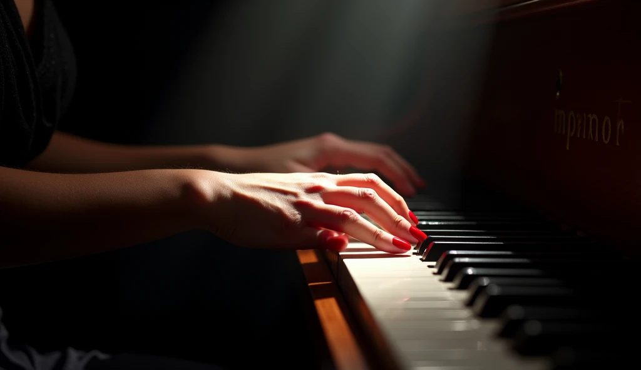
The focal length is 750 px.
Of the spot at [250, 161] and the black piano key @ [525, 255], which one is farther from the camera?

The spot at [250, 161]

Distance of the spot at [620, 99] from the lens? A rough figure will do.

41 cm

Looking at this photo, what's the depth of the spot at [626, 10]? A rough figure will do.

41 cm

